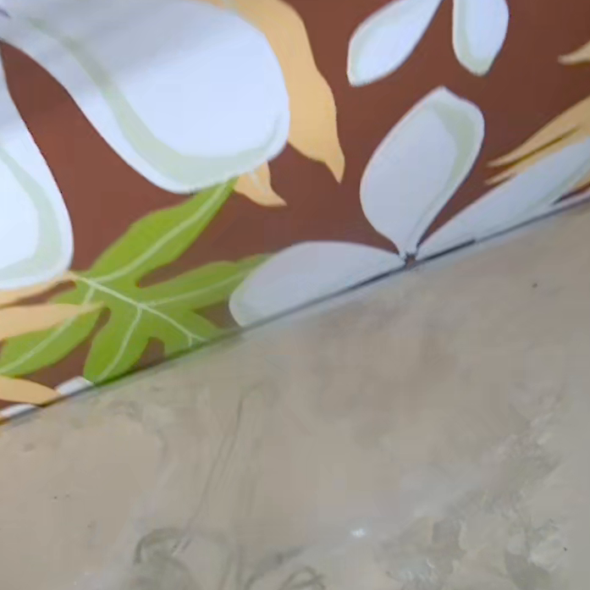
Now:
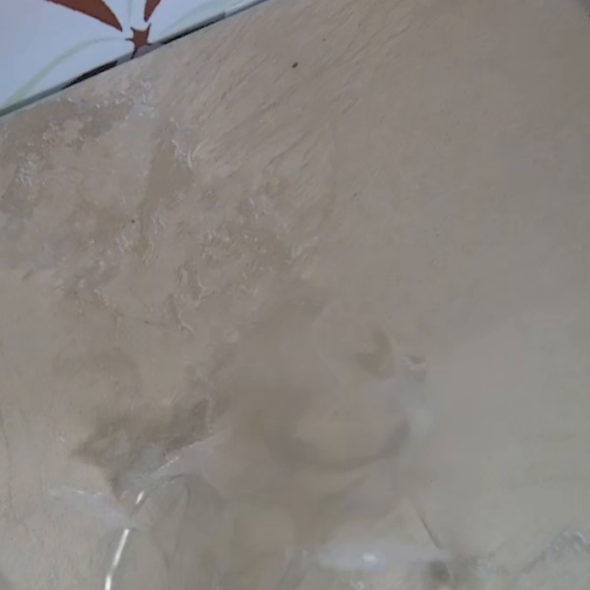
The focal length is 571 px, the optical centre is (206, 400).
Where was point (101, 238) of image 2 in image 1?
[382, 400]
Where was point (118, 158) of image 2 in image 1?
[396, 345]
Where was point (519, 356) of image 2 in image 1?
out of view
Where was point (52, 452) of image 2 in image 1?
[344, 546]
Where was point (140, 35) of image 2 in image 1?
[410, 256]
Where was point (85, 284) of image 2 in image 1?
[370, 431]
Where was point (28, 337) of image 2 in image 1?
[328, 463]
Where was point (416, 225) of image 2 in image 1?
out of view
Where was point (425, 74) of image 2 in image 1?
out of view
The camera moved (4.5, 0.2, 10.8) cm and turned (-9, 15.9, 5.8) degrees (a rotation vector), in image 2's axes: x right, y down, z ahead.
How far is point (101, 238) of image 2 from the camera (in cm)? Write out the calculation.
Same point in image 1: (382, 400)
Lens distortion: small, but non-square pixels can throw off triangulation
Estimated depth ≈ 22.2 cm
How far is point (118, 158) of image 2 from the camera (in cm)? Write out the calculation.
Same point in image 1: (396, 345)
Lens distortion: small, but non-square pixels can throw off triangulation
Estimated depth ≈ 22.9 cm
